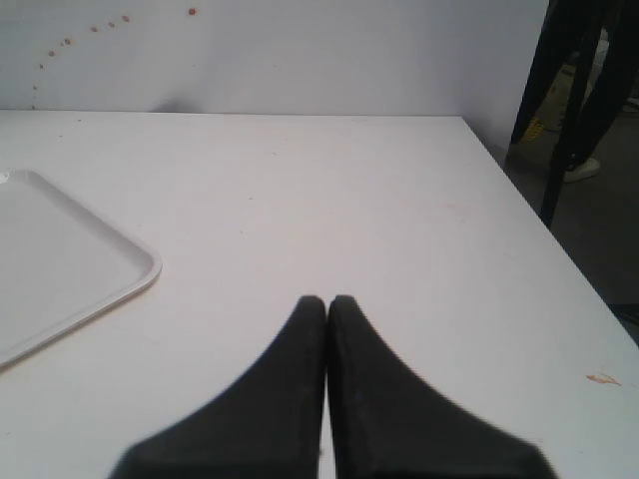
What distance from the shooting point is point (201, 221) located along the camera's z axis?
48.5 cm

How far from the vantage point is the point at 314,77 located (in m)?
0.693

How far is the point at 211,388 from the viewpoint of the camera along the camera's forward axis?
0.323 meters

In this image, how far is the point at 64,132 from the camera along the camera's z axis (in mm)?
648

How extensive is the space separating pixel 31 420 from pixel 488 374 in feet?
0.961

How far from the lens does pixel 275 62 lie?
0.680 meters

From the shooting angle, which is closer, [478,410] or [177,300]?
[478,410]

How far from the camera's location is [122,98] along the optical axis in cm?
70.4

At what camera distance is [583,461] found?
290mm

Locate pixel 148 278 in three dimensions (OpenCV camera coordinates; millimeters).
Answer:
(-140, 48, 405)

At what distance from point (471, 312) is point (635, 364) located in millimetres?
115

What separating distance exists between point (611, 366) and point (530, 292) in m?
0.082

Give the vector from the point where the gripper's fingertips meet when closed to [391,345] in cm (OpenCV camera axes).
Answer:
(5.2, 5.8, 23.9)

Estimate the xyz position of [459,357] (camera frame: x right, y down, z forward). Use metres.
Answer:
(0.101, 0.098, 0.353)

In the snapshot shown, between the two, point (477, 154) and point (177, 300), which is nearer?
point (177, 300)

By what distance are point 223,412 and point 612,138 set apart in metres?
2.796

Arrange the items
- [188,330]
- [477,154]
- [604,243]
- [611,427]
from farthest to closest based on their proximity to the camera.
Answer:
[604,243]
[477,154]
[188,330]
[611,427]

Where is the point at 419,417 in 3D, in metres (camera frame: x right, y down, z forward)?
(0.013, 0.026, 0.065)

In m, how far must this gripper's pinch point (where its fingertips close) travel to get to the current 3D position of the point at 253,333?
0.253

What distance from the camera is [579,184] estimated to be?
2017 millimetres

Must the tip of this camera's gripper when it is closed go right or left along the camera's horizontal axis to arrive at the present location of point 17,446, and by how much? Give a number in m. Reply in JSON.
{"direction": "left", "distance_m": 0.174}

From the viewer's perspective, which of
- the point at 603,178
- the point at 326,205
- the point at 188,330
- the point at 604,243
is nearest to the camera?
the point at 188,330

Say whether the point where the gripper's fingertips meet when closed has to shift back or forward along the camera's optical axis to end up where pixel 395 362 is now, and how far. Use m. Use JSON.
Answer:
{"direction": "back", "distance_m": 0.035}

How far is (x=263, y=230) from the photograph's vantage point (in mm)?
476

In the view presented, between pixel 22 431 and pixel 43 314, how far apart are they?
10.0cm

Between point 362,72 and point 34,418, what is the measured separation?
1.836ft

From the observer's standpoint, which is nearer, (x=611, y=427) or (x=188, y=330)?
(x=611, y=427)
